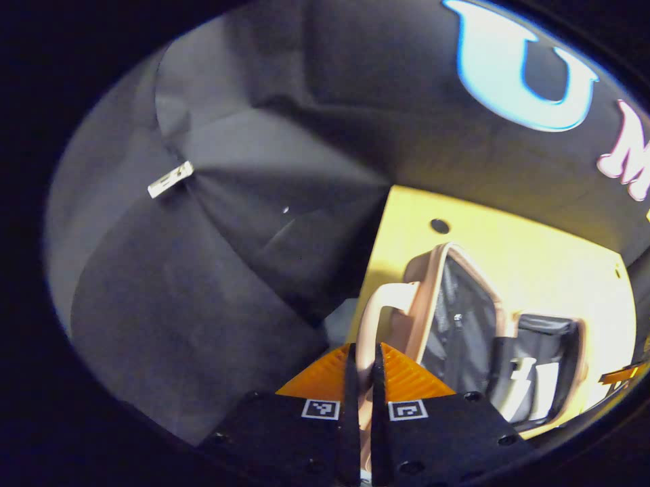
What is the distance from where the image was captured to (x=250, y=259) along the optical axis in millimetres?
508

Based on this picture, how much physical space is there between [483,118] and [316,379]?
0.449 metres

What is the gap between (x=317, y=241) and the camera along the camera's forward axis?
2.135 ft

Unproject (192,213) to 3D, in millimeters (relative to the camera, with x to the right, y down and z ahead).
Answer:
(-253, -63, 352)

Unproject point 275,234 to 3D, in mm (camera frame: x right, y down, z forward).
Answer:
(-126, -26, 548)

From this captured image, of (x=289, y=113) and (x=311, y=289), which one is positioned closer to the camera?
(x=289, y=113)

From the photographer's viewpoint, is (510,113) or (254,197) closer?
(510,113)

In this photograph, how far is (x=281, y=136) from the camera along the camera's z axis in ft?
1.264

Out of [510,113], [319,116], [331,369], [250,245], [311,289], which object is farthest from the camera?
[311,289]

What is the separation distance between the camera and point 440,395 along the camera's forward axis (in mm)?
63

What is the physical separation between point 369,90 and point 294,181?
0.273 metres

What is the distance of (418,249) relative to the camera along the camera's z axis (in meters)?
0.436

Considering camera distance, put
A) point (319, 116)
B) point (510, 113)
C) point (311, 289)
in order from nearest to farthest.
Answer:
point (510, 113), point (319, 116), point (311, 289)

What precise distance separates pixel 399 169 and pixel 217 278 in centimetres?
48.4

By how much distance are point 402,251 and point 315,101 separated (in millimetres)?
391

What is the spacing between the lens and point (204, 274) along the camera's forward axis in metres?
0.388

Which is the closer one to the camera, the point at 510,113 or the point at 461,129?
the point at 510,113

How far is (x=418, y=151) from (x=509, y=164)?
204 millimetres

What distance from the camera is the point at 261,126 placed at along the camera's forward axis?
0.352 metres

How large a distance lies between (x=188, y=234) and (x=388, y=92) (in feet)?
1.474

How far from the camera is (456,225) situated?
46.1 cm

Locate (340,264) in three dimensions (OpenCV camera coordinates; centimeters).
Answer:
(5.3, 8.0, 75.2)

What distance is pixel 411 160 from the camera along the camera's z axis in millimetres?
424
